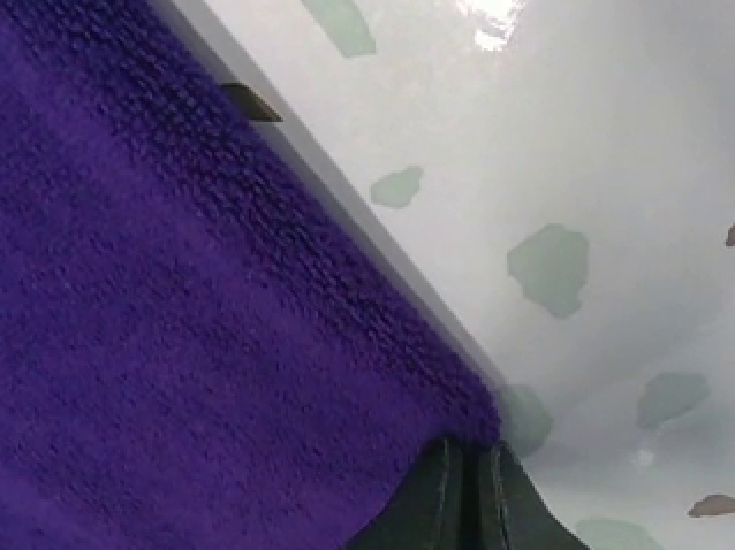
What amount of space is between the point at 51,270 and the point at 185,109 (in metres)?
0.040

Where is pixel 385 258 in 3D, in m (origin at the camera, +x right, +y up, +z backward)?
(0.003, 0.002, -0.130)

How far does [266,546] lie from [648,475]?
0.245 ft

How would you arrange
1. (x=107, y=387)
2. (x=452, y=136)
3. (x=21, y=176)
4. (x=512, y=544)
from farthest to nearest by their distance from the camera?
(x=107, y=387)
(x=21, y=176)
(x=452, y=136)
(x=512, y=544)

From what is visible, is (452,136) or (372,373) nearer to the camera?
(452,136)

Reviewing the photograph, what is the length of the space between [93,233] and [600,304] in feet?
0.247

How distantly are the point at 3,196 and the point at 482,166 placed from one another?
0.073m

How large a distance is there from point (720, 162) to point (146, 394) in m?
0.101

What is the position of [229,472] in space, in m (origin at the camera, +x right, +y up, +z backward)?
(-0.024, -0.036, -0.164)

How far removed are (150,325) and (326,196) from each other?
41mm

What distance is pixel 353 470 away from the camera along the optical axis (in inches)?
6.12

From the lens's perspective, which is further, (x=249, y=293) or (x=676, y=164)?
(x=249, y=293)

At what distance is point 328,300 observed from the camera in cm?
13.6

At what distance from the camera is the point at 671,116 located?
0.104 metres

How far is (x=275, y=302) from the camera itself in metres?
0.139

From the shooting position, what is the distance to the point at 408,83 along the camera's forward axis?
0.113 m

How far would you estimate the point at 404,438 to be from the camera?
149 mm

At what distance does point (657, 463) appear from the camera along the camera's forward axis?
0.137m

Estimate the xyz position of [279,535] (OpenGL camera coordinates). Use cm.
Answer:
(-1.6, -4.9, -16.9)

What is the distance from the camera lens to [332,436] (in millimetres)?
152

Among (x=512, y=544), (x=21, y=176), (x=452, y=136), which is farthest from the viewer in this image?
(x=21, y=176)

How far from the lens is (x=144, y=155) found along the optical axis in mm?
131

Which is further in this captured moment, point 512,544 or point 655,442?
point 655,442
